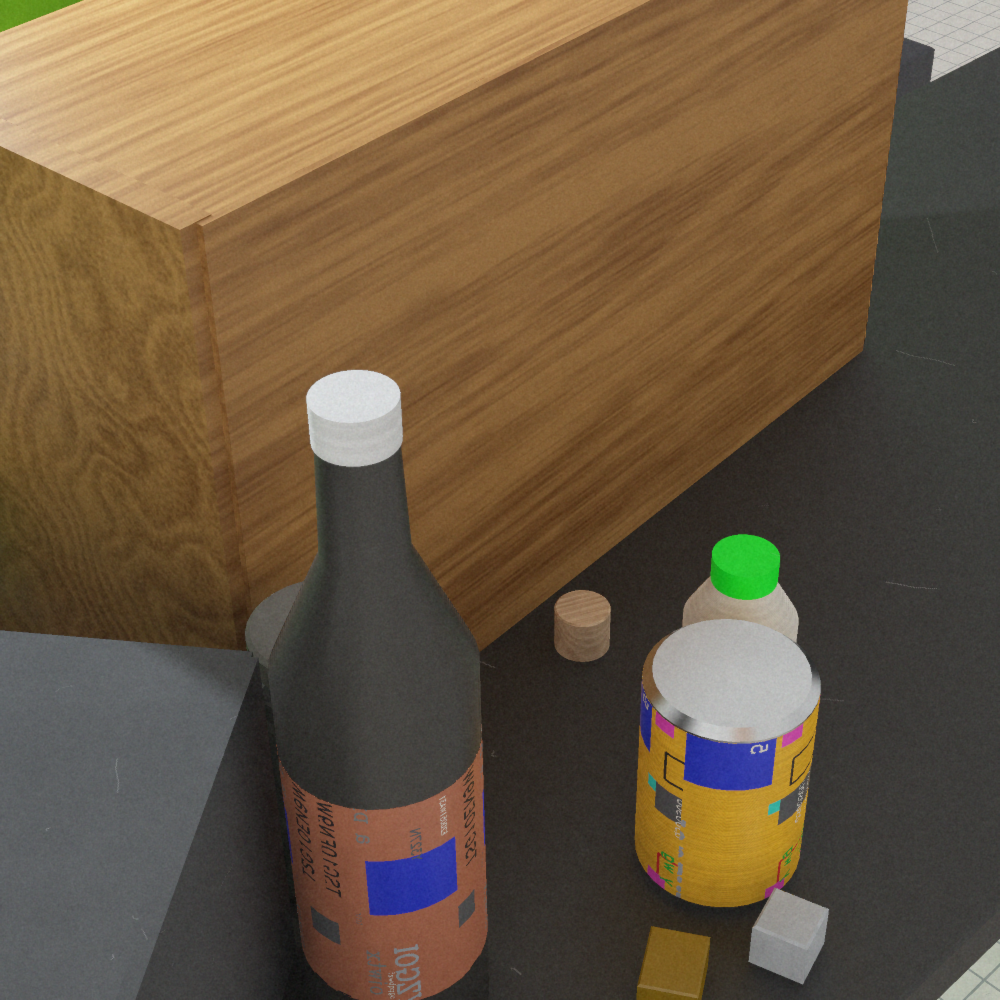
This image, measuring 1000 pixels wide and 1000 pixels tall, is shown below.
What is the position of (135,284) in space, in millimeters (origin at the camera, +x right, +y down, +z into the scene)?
(-139, -82, 689)

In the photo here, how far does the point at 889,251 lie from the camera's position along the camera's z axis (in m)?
1.243

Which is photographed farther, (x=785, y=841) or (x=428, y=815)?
(x=785, y=841)

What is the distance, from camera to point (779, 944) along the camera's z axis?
75.1 cm

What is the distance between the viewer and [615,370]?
0.919 metres

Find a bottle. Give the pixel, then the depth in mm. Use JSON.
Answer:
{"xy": [379, 730], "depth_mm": 617}

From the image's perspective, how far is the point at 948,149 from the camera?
1.363 metres

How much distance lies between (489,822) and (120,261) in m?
0.313

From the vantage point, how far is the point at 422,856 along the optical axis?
2.162ft

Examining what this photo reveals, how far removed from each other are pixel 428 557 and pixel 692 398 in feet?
0.704

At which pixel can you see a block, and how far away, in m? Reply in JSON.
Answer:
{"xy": [673, 966], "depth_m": 0.741}

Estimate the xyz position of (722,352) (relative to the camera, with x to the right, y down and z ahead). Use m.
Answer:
(0.123, -0.082, 1.000)

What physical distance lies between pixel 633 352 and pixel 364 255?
0.232 metres

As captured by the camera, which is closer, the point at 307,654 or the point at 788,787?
the point at 307,654

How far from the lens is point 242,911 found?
2.225 ft

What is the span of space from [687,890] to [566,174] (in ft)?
1.058

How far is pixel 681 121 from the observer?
874 mm

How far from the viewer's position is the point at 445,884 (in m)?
0.675

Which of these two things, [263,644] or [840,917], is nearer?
[263,644]
